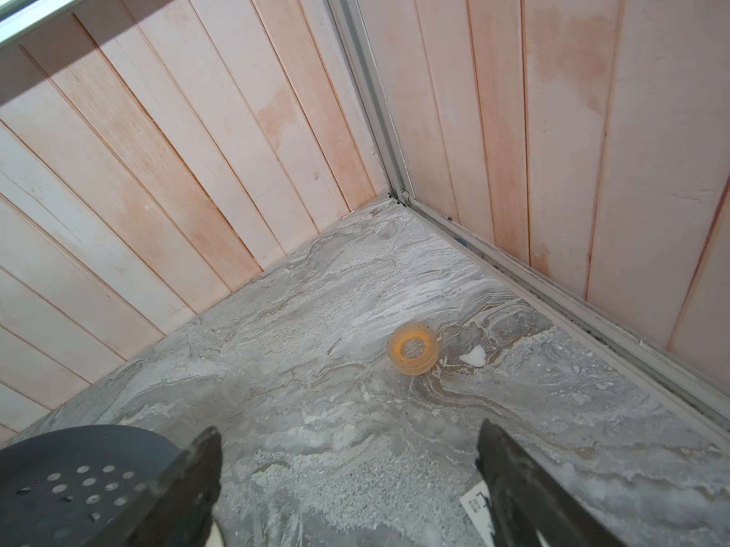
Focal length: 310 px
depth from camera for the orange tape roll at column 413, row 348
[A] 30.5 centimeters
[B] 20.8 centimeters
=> [A]
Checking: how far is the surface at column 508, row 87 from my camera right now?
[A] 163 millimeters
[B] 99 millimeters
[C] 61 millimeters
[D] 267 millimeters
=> [D]
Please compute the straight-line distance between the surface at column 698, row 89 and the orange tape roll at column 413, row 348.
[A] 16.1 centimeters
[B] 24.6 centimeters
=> [B]
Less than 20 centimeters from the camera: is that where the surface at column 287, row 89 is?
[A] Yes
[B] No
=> [B]
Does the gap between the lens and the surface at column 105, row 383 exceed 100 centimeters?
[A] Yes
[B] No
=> [B]
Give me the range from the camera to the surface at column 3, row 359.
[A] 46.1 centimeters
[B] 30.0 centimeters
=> [A]
